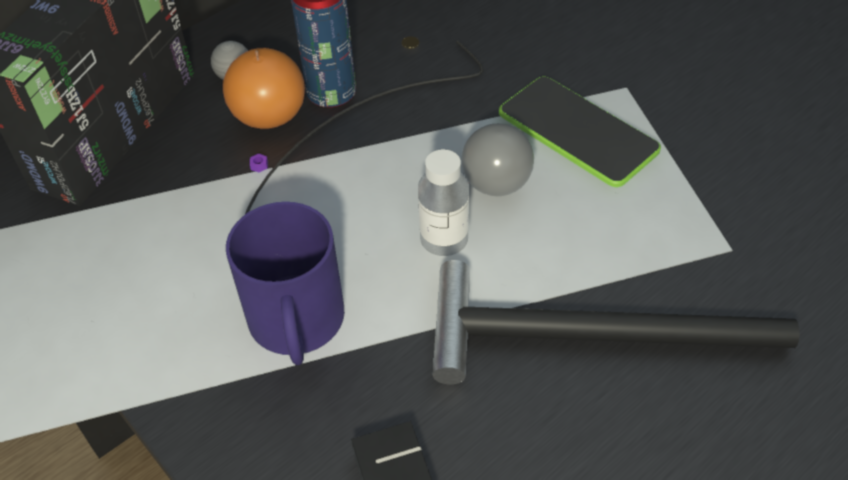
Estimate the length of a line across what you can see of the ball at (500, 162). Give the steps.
Actual size: about 6.7 cm
Edges: (472, 134), (523, 185)
Apparent size = sqrt((523 - 472)^2 + (185 - 134)^2) = 72 px
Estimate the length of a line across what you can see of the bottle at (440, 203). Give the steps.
Actual size: about 4.4 cm
Edges: (418, 203), (468, 203)
Apparent size = 468 - 418 = 50 px
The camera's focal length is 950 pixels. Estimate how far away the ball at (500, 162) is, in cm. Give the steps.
Depth = focal length * actual size / apparent size = 950 * 6.7 / 72 = 88.4 cm
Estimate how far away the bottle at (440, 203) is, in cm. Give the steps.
Depth = focal length * actual size / apparent size = 950 * 4.4 / 50 = 83.6 cm
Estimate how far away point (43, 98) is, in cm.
82.9
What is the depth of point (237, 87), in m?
0.932
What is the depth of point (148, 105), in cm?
97.8
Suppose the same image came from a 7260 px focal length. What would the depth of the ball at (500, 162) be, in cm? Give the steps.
Depth = focal length * actual size / apparent size = 7260 * 6.7 / 72 = 675.6 cm
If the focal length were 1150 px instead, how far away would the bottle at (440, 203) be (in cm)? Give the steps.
Depth = focal length * actual size / apparent size = 1150 * 4.4 / 50 = 101.2 cm
